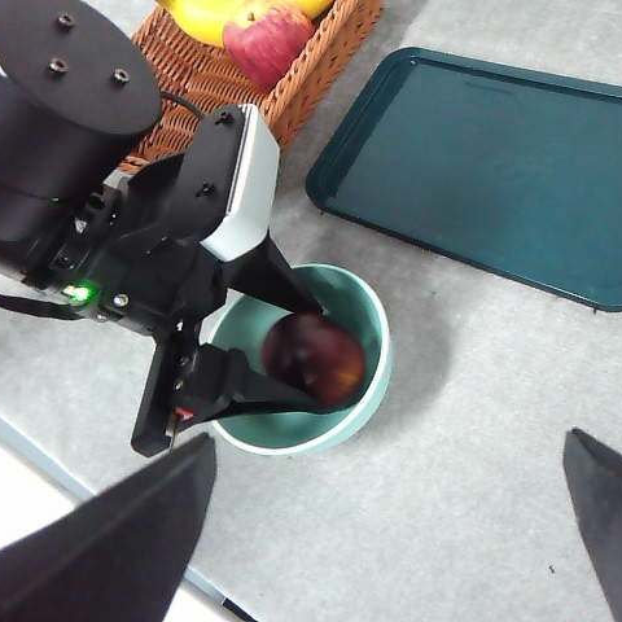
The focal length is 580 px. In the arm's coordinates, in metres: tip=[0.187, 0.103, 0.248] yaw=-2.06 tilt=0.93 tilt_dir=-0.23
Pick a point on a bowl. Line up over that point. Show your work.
Bowl: pixel (376, 325)
Spot straight below the gripper: (525, 565)
Gap right in the picture: about -0.065 m
Gap up in the picture: about 0.124 m
Picture right, in the arm's axes = (cos(yaw), sin(yaw)) = (cos(-2.06), sin(-2.06)) = (-0.470, -0.883)
Picture up, in the arm's axes = (-sin(yaw), cos(yaw)) = (0.883, -0.470)
Move = gap right * picture right + gap up * picture up = -0.065 * (-0.470, -0.883) + 0.124 * (0.883, -0.470) = (0.140, -0.001) m
New position = tip + move = (0.187, 0.103) + (0.140, -0.001) = (0.327, 0.102) m
Length of the move = sqrt(0.140^2 + (-0.001)^2) = 0.140 m
Already lined up (within 0.02 m)? 0.140 >= 0.02, so no
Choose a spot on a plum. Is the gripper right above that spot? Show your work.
Plum: pixel (314, 359)
Spot straight below the gripper: (525, 565)
Gap right in the picture: about -0.097 m
Gap up in the picture: about 0.102 m
Picture right, in the arm's axes = (cos(yaw), sin(yaw)) = (cos(-2.06), sin(-2.06)) = (-0.470, -0.883)
Picture up, in the arm's axes = (-sin(yaw), cos(yaw)) = (0.883, -0.470)
Move = gap right * picture right + gap up * picture up = -0.097 * (-0.470, -0.883) + 0.102 * (0.883, -0.470) = (0.136, 0.038) m
New position = tip + move = (0.187, 0.103) + (0.136, 0.038) = (0.323, 0.141) m
Length of the move = sqrt(0.136^2 + 0.038^2) = 0.141 m
Lined up (within 0.02 m)? 0.141 >= 0.02, so no
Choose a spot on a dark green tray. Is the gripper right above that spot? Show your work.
Dark green tray: pixel (521, 170)
Spot straight below the gripper: (525, 565)
Gap right in the picture: about 0.027 m
Gap up in the picture: about 0.253 m
Picture right, in the arm's axes = (cos(yaw), sin(yaw)) = (cos(-2.06), sin(-2.06)) = (-0.470, -0.883)
Picture up, in the arm's axes = (-sin(yaw), cos(yaw)) = (0.883, -0.470)
Move = gap right * picture right + gap up * picture up = 0.027 * (-0.470, -0.883) + 0.253 * (0.883, -0.470) = (0.211, -0.143) m
New position = tip + move = (0.187, 0.103) + (0.211, -0.143) = (0.398, -0.040) m
Length of the move = sqrt(0.211^2 + (-0.143)^2) = 0.255 m
Lined up (within 0.02 m)? 0.255 >= 0.02, so no
